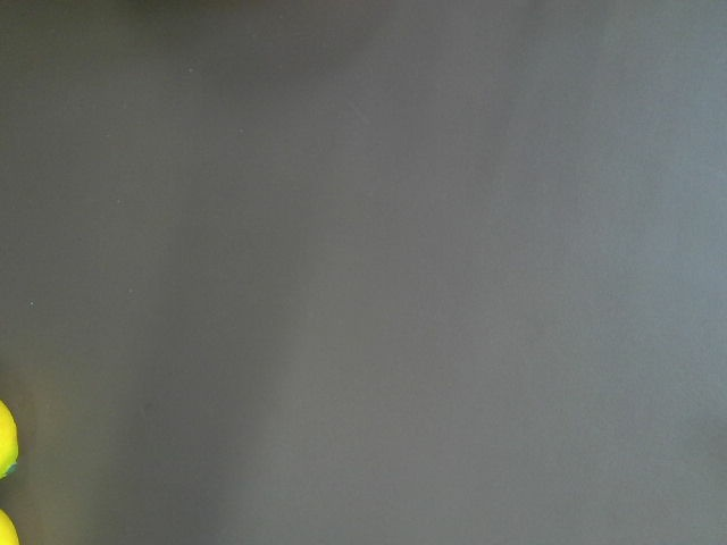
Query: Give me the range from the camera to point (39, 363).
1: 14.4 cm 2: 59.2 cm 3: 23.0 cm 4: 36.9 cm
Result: 4
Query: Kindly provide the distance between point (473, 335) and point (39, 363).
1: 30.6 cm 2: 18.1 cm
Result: 1
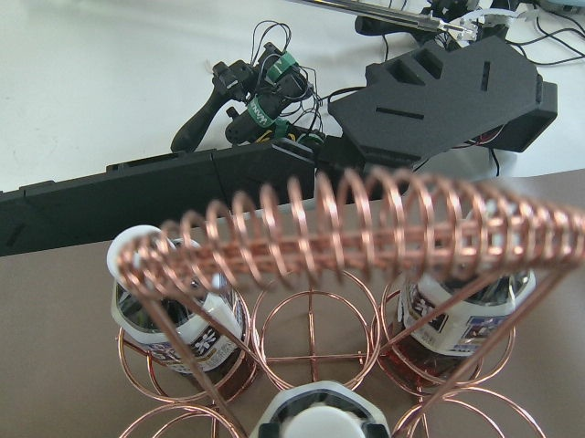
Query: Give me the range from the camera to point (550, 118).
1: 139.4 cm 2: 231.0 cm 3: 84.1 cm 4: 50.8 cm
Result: 4
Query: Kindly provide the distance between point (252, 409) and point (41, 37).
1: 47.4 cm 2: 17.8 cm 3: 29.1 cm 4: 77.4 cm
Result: 4
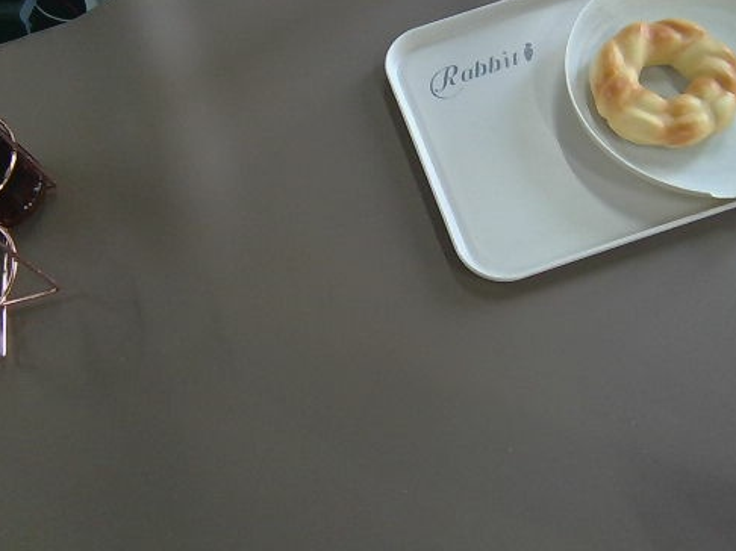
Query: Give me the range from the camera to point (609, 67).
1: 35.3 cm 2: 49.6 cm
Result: 2
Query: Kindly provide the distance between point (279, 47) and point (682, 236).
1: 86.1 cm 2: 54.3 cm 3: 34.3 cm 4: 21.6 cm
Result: 3
